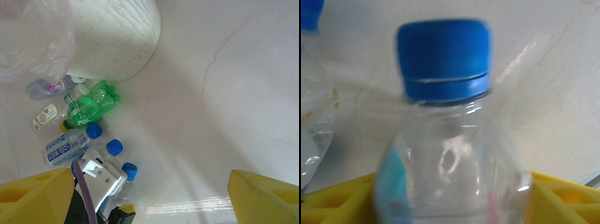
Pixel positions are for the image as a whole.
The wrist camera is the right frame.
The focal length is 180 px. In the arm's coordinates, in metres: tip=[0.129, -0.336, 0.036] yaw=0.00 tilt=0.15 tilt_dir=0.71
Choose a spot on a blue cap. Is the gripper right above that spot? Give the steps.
Blue cap: pixel (443, 58)
Spot straight below the gripper: (454, 179)
Error right in the picture: about -0.003 m
Error up in the picture: about 0.060 m
Picture right, in the arm's axes = (cos(yaw), sin(yaw)) = (cos(0.00), sin(0.00)) = (1.000, 0.000)
Picture up, in the arm's axes = (-sin(yaw), cos(yaw)) = (0.000, 1.000)
Move = error right * picture right + error up * picture up = -0.003 * (1.000, 0.000) + 0.060 * (0.000, 1.000) = (-0.003, 0.060) m
Goal = tip + move = (0.129, -0.336) + (-0.003, 0.060) = (0.126, -0.276) m
Length of the move = sqrt((-0.003)^2 + 0.060^2) = 0.060 m
Lined up (within 0.02 m)? 0.060 >= 0.02, so no
